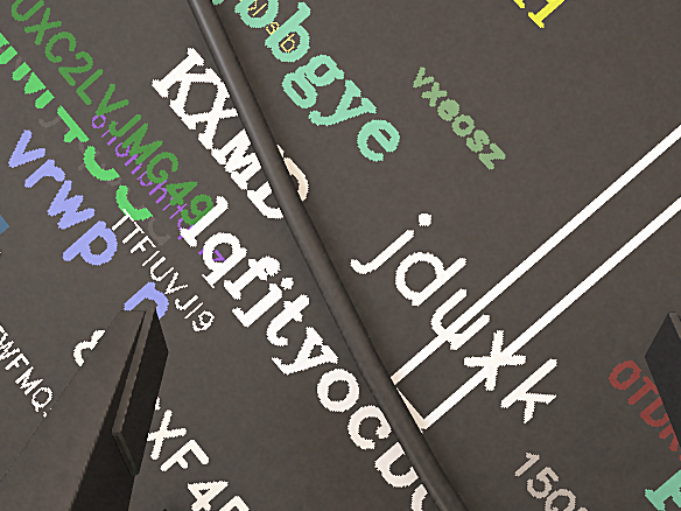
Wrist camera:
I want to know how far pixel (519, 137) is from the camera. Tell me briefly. Estimated at 0.157 m.
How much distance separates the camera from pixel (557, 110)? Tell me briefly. Around 0.156 m.
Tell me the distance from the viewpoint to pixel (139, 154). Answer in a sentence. That's 0.167 m.
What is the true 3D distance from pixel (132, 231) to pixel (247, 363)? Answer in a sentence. I get 0.044 m.
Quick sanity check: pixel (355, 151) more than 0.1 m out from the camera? Yes
